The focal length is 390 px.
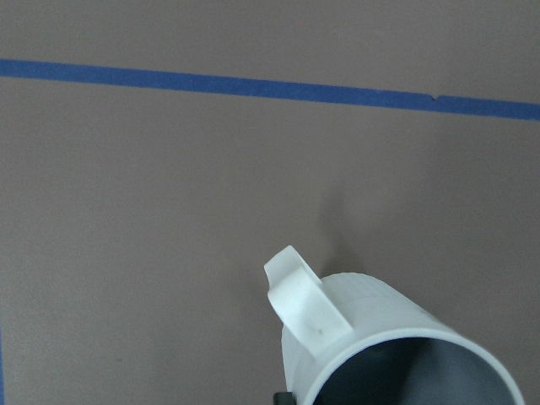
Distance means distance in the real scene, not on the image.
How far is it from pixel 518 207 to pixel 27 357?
0.333 metres

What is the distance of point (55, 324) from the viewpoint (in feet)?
0.839

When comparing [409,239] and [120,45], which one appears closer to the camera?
[120,45]

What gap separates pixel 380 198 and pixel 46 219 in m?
0.208

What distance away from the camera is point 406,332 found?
0.517 feet

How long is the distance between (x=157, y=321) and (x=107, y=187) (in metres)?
0.092

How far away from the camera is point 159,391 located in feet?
0.868

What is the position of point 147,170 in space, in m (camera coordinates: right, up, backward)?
(-0.075, 0.021, -0.238)

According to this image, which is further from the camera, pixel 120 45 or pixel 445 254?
pixel 445 254

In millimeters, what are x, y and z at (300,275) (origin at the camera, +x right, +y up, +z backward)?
(13, -29, -160)

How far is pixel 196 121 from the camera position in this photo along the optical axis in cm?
23.3

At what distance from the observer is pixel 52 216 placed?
24.3cm

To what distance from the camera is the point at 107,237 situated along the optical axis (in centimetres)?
24.6

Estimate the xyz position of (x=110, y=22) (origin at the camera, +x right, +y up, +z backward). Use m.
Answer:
(-0.091, 0.104, -0.223)

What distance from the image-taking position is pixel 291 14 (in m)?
0.223

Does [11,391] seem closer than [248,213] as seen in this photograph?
No

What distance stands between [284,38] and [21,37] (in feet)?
0.497

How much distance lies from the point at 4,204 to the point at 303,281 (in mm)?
199

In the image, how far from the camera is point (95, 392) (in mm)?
264

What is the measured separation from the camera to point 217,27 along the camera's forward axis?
0.224 meters
